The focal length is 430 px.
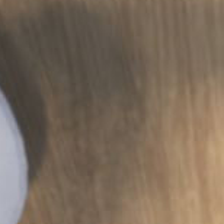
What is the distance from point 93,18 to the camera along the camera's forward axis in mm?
177

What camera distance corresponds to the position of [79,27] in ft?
0.588

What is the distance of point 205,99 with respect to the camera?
0.617ft

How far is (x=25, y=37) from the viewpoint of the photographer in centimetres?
18.5

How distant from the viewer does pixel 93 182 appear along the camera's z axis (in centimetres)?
21.8
